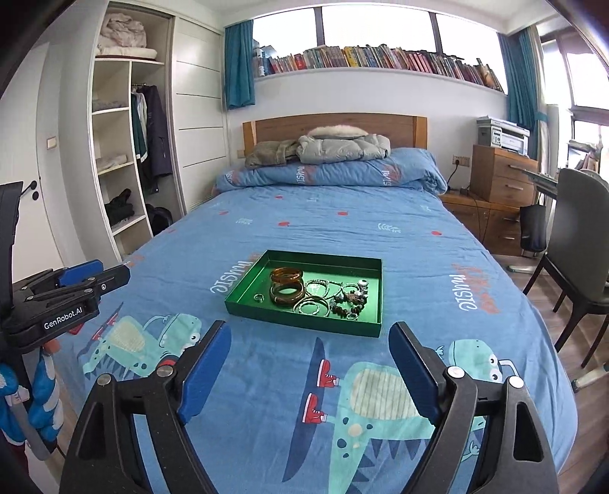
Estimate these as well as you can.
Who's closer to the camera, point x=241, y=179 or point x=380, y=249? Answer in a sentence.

The nearer one is point x=380, y=249.

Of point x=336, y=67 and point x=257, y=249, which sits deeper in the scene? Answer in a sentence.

Point x=336, y=67 sits farther back.

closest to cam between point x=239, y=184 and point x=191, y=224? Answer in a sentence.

Point x=191, y=224 is nearer the lens.

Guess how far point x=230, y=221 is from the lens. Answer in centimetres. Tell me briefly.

Somewhere near 94.8 cm.

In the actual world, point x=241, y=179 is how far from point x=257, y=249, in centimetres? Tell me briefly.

Approximately 101.7 cm.

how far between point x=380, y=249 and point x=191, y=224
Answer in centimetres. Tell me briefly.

Roughly 83.9 cm in a straight line.

